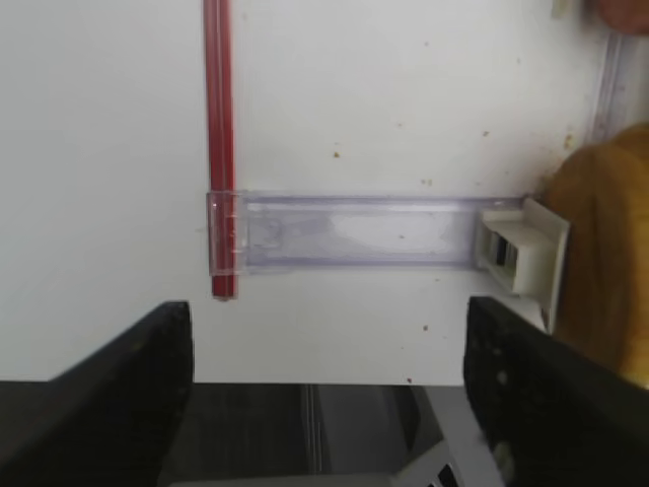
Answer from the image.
jaw tips to the bun halves near column 608, row 275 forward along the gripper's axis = 1.4 in.
the bun halves near column 608, row 275 left or right of hand = Right.
